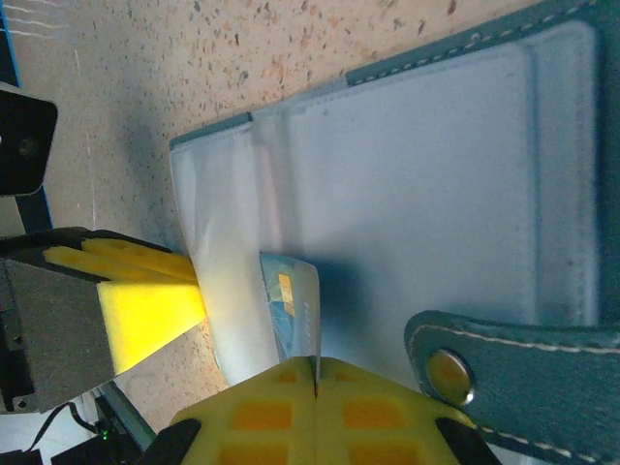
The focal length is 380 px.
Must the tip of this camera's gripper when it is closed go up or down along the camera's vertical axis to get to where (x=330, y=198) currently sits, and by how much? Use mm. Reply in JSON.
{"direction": "up", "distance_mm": 44}

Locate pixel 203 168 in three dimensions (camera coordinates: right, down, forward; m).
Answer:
(-0.037, -0.024, 0.132)

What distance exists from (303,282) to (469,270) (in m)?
0.043

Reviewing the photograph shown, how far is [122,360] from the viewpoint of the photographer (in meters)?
0.133

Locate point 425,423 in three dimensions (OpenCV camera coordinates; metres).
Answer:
(0.018, 0.030, 0.061)

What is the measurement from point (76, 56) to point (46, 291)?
0.724ft

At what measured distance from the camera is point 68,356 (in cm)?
13.3

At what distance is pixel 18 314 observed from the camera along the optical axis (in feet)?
0.433

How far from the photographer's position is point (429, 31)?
7.3 centimetres

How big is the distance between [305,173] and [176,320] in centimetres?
8.5

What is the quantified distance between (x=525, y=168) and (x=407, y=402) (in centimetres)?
4.5

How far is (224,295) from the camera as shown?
0.141 meters

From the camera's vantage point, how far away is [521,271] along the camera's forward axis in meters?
0.062

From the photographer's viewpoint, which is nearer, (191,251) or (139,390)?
(191,251)

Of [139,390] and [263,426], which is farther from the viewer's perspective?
[139,390]

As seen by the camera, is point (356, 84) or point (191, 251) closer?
point (356, 84)

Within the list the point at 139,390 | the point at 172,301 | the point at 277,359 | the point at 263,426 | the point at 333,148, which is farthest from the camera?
the point at 139,390

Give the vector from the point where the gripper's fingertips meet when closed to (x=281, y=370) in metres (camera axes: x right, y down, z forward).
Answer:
(-0.008, -0.006, -0.011)

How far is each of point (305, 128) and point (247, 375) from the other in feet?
0.305

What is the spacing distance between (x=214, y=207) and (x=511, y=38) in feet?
0.330

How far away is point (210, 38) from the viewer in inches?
5.20

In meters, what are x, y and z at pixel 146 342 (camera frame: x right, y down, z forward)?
(-0.060, 0.039, 0.138)

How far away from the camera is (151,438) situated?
1.078ft

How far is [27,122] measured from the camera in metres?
0.149

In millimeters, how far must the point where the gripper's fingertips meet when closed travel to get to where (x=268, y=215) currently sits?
47

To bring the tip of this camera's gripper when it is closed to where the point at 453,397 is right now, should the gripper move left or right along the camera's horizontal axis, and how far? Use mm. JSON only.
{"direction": "right", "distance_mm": 24}

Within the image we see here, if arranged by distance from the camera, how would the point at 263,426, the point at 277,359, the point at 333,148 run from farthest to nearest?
the point at 277,359 → the point at 333,148 → the point at 263,426
